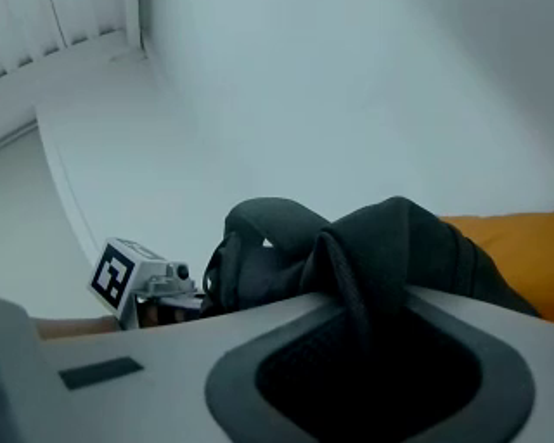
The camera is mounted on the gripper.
Operator: is the camera less than 80 centimetres away from point 208,241
(Y/N)
Robot: N
Operator: Depth reading at point 296,0 (centimetres)? Roughly is fine. Number only.
Robot: 50
Operator: Need depth of point 160,184 from the camera. Report lengths in centimetres. Roughly is fine. Number only.
Robot: 193
Operator: Point 148,194 or point 480,64: which one is farther away from the camera?
Robot: point 148,194
Operator: Point 284,184 is how far from point 208,241 (centimetres)? Roughly is fine. Number only.
Robot: 109
Operator: Which is nearer in depth, point 470,156 or point 284,184?
Robot: point 470,156
